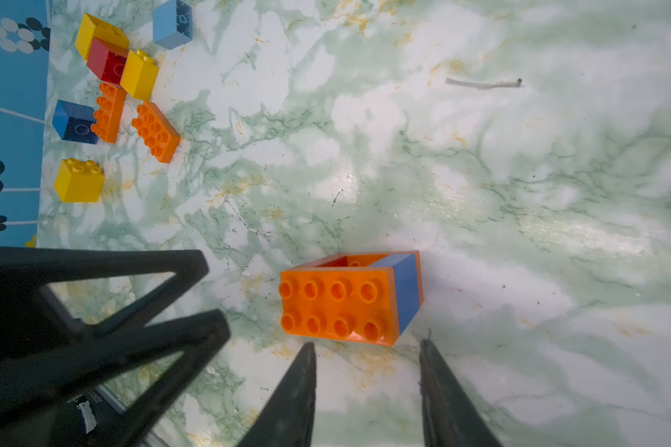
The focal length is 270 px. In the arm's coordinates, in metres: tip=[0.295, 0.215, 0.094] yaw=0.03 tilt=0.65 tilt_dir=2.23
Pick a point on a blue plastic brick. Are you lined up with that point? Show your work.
Blue plastic brick: pixel (172, 15)
Going straight down, the gripper lands at: (399, 327)
Offset right in the image ≈ -0.228 m
Offset up in the image ≈ 0.219 m
Image right, in the arm's axes = (cos(yaw), sin(yaw)) = (cos(0.03), sin(0.03)) = (1.000, 0.030)
Image up, in the arm's axes = (-sin(yaw), cos(yaw)) = (-0.030, 1.000)
Move = offset right * image right + offset up * image up = -0.228 * (1.000, 0.030) + 0.219 * (-0.030, 1.000) = (-0.235, 0.212) m
Goal = tip + move = (0.295, 0.215) + (-0.235, 0.212) = (0.060, 0.427) m
Length of the move = sqrt((-0.235)^2 + 0.212^2) = 0.316 m
Lined up (within 0.02 m)? 0.316 >= 0.02, so no
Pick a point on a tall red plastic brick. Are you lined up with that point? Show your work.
Tall red plastic brick: pixel (107, 57)
Going straight down, the gripper lands at: (399, 327)
Offset right in the image ≈ -0.314 m
Offset up in the image ≈ 0.195 m
Image right, in the arm's axes = (cos(yaw), sin(yaw)) = (cos(0.03), sin(0.03)) = (1.000, 0.030)
Image up, in the arm's axes = (-sin(yaw), cos(yaw)) = (-0.030, 1.000)
Move = offset right * image right + offset up * image up = -0.314 * (1.000, 0.030) + 0.195 * (-0.030, 1.000) = (-0.320, 0.186) m
Goal = tip + move = (0.295, 0.215) + (-0.320, 0.186) = (-0.025, 0.401) m
Length of the move = sqrt((-0.320)^2 + 0.186^2) = 0.370 m
Lined up (within 0.02 m)? 0.370 >= 0.02, so no
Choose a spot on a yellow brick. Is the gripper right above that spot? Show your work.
Yellow brick: pixel (80, 176)
Going straight down, the gripper lands at: (399, 327)
Offset right in the image ≈ -0.388 m
Offset up in the image ≈ 0.086 m
Image right, in the arm's axes = (cos(yaw), sin(yaw)) = (cos(0.03), sin(0.03)) = (1.000, 0.030)
Image up, in the arm's axes = (-sin(yaw), cos(yaw)) = (-0.030, 1.000)
Move = offset right * image right + offset up * image up = -0.388 * (1.000, 0.030) + 0.086 * (-0.030, 1.000) = (-0.391, 0.074) m
Goal = tip + move = (0.295, 0.215) + (-0.391, 0.074) = (-0.096, 0.289) m
Length of the move = sqrt((-0.391)^2 + 0.074^2) = 0.398 m
Lined up (within 0.02 m)? 0.398 >= 0.02, so no
